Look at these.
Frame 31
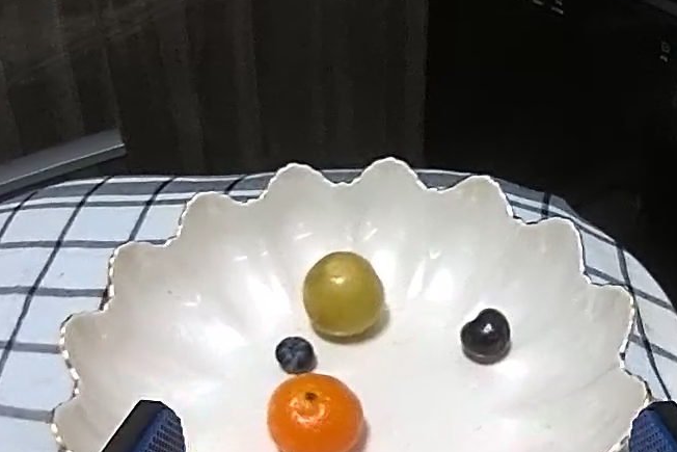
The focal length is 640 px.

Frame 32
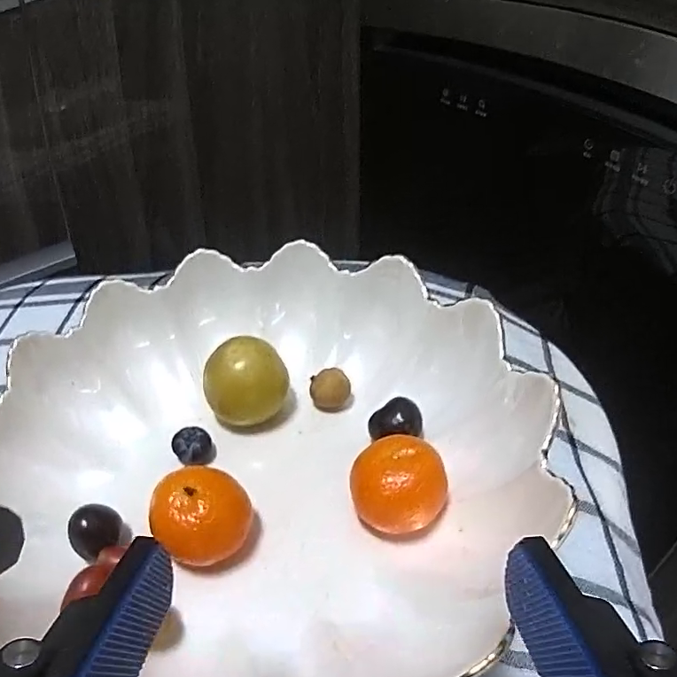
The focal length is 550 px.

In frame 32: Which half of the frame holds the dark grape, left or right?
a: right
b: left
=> b
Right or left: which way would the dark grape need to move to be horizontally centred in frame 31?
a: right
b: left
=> b
